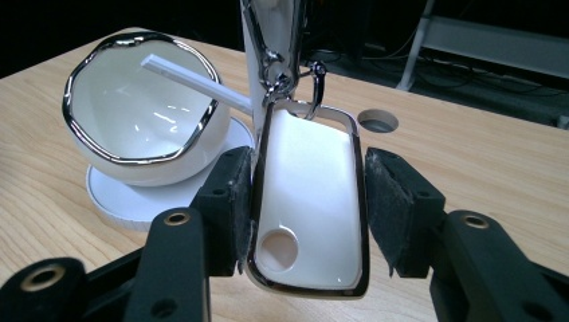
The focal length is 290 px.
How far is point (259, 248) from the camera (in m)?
0.08
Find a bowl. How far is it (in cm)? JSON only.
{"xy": [149, 126], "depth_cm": 29.7}
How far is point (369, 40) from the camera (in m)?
1.96
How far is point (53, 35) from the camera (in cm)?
92.5
